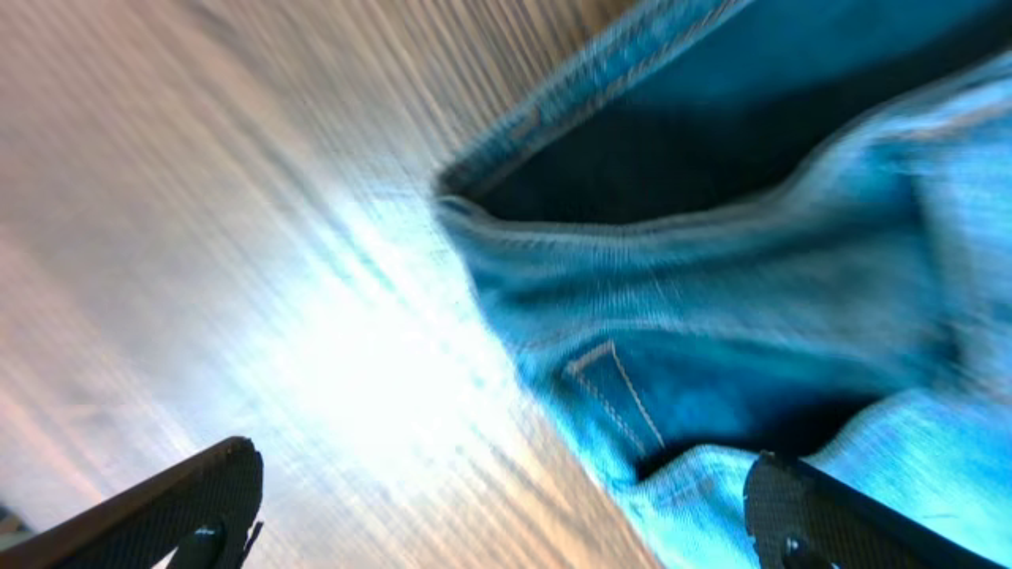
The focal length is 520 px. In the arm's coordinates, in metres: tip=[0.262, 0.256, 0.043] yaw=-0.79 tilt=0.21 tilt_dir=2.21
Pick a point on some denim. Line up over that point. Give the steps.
Denim: at (725, 215)
Spot straight below the gripper: (543, 334)
Offset right in the picture ≈ 0.041 m
Offset up in the picture ≈ 0.037 m
Picture right, in the arm's axes = (cos(yaw), sin(yaw)) = (cos(-0.79), sin(-0.79)) = (0.704, -0.710)
Picture up, in the arm's axes = (-sin(yaw), cos(yaw)) = (0.710, 0.704)
Move = offset right × picture right + offset up × picture up = 0.041 × (0.704, -0.710) + 0.037 × (0.710, 0.704) = (0.055, -0.003) m
Target = tip + move = (0.262, 0.256) + (0.055, -0.003) = (0.317, 0.253) m
Length of the move = √(0.055² + (-0.003)²) = 0.055 m
Lined up already (within 0.02 m)? 0.055 ≥ 0.02, so no
